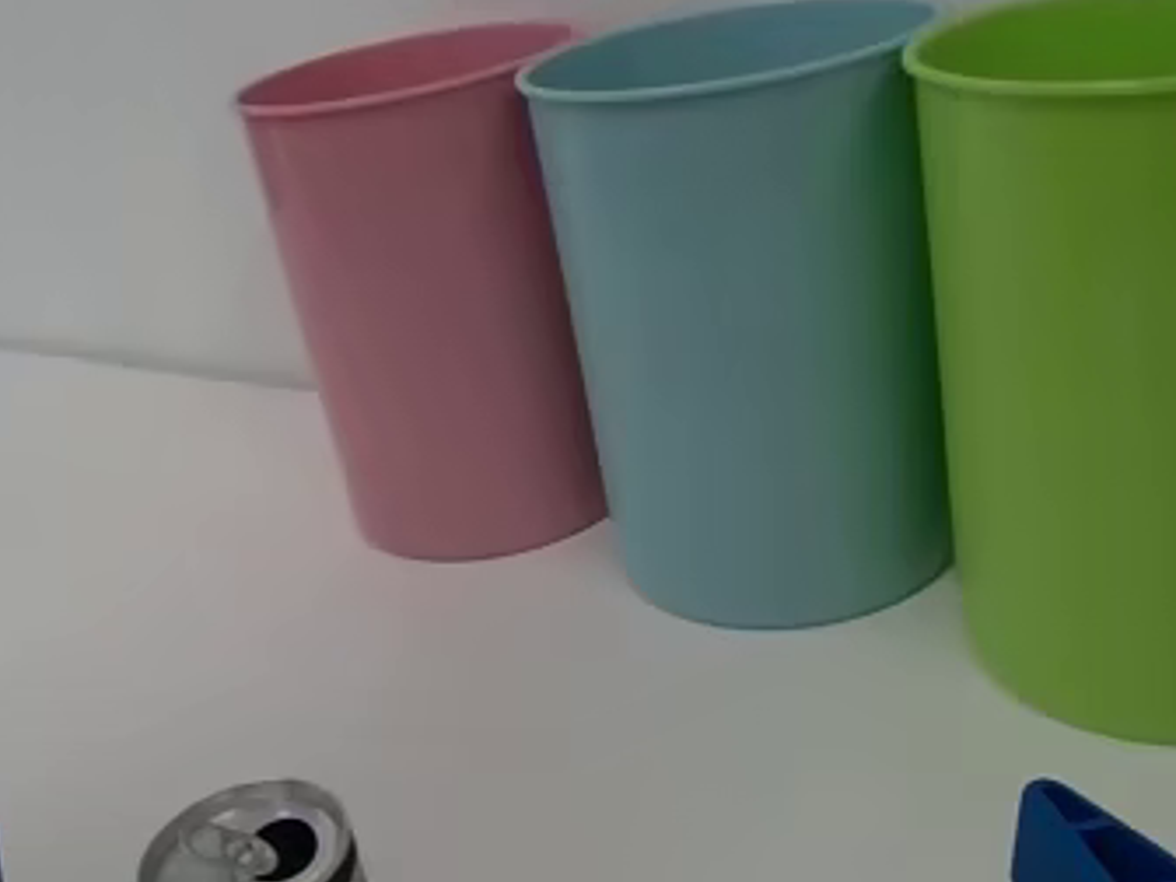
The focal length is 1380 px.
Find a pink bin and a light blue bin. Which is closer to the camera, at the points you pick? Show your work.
Pink bin: pixel (411, 222), depth ≈ 58.6 cm
Light blue bin: pixel (743, 253), depth ≈ 49.0 cm
Compare the depths: 49.0 < 58.6
Closer to the camera: light blue bin
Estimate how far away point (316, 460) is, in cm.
80.6
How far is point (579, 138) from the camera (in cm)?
49.9
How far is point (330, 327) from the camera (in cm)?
63.3
